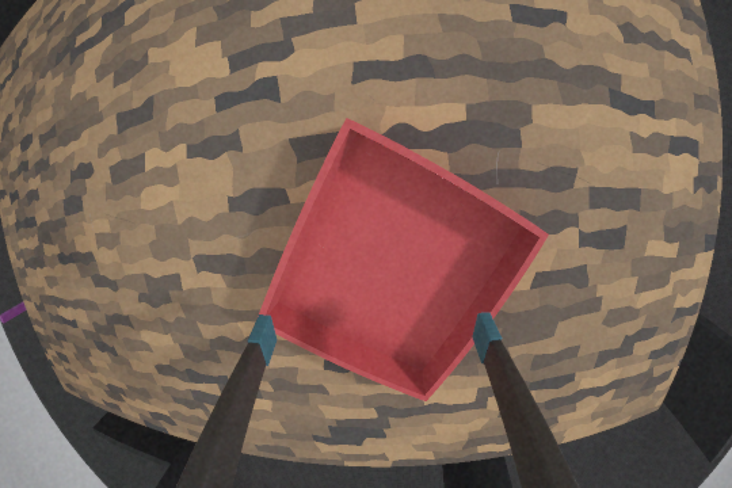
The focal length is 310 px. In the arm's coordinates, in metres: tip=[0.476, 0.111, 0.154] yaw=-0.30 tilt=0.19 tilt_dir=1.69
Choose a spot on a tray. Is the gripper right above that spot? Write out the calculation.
Tray: at (395, 263)
Spot straight below the gripper: (381, 278)
Offset right in the image ≈ 0.008 m
Offset up in the image ≈ 0.009 m
Image right, in the arm's axes = (cos(yaw), sin(yaw)) = (cos(-0.30), sin(-0.30)) = (0.955, -0.296)
Image up, in the arm's axes = (-sin(yaw), cos(yaw)) = (0.296, 0.955)
Move = offset right × image right + offset up × image up = 0.008 × (0.955, -0.296) + 0.009 × (0.296, 0.955) = (0.010, 0.006) m
Target = tip + move = (0.476, 0.111) + (0.010, 0.006) = (0.486, 0.117) m
Distance to move = √(0.010² + 0.006²) = 0.012 m
Lined up (within 0.02 m)? 0.012 < 0.02, so yes
